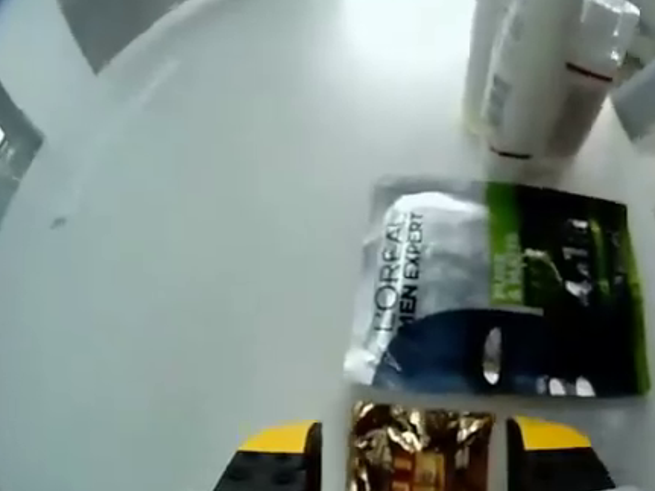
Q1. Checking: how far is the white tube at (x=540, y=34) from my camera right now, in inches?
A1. 3.1 inches.

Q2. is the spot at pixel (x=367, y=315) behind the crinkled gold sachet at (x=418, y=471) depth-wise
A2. Yep.

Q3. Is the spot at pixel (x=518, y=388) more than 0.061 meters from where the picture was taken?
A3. Yep.

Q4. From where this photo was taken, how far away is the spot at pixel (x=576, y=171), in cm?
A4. 15.9 centimeters.

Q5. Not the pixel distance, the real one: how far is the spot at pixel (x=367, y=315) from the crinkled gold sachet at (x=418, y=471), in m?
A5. 0.076 meters.

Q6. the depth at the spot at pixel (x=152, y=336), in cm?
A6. 18.0 centimeters.

